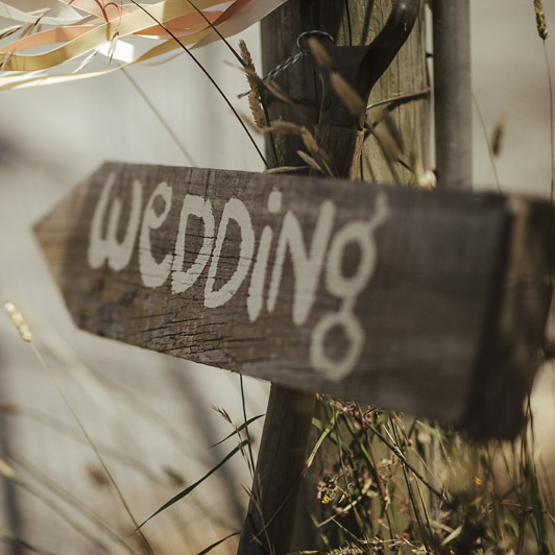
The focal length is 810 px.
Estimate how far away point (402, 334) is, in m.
0.529
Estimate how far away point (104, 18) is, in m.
0.780
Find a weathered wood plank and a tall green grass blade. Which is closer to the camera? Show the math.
Weathered wood plank: at (323, 289), depth ≈ 56.9 cm
Tall green grass blade: at (195, 483), depth ≈ 70.7 cm
Depths: 56.9 < 70.7
Closer: weathered wood plank
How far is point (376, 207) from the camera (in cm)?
55.1
